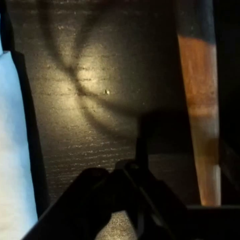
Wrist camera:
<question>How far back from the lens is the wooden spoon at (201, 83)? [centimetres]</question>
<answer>14.4</answer>
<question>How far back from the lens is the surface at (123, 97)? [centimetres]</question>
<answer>17.3</answer>
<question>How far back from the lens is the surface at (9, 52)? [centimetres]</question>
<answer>17.1</answer>
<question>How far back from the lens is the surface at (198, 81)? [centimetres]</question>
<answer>14.5</answer>
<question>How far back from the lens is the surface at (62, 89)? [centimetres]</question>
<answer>17.9</answer>
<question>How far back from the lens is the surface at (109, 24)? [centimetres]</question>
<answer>16.0</answer>
